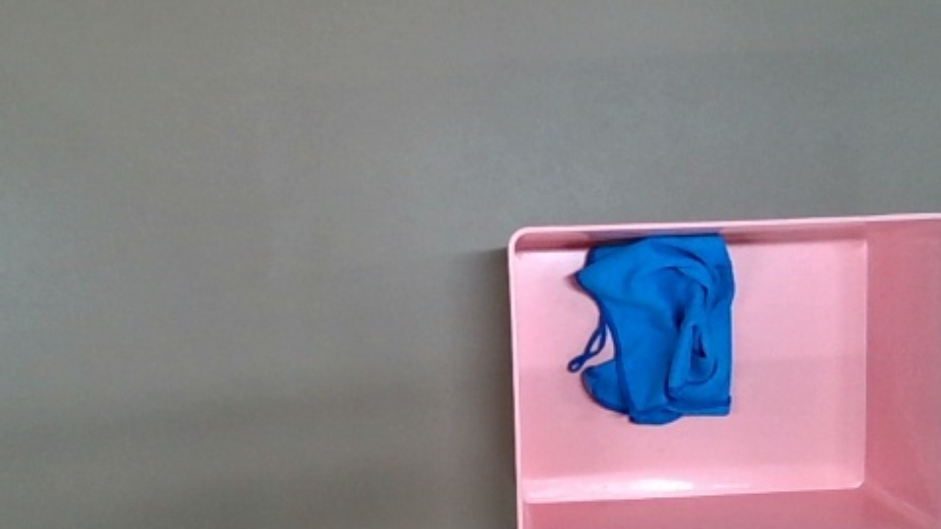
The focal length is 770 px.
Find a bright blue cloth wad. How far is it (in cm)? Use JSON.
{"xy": [663, 291], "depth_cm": 60.3}
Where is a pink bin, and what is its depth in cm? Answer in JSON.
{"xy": [831, 453], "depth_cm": 66.3}
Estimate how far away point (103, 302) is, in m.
0.64
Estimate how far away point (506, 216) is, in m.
0.64
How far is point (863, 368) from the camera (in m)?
0.66
